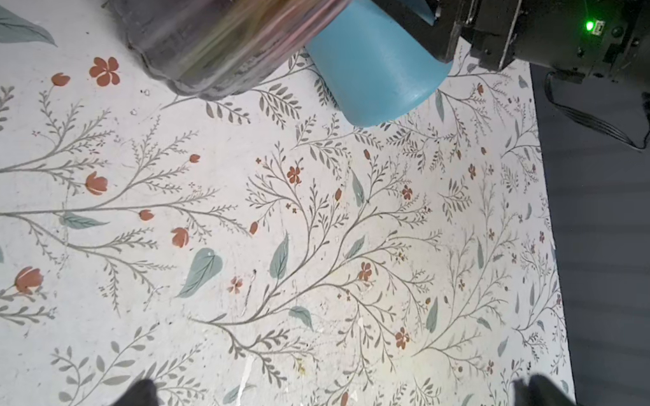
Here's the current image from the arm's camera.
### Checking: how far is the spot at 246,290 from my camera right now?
30 centimeters

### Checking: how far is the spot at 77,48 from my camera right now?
23 centimeters

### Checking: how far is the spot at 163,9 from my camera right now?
21 centimeters

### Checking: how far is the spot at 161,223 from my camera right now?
26 centimeters

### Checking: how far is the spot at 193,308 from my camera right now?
27 centimeters

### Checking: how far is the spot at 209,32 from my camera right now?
20 centimeters

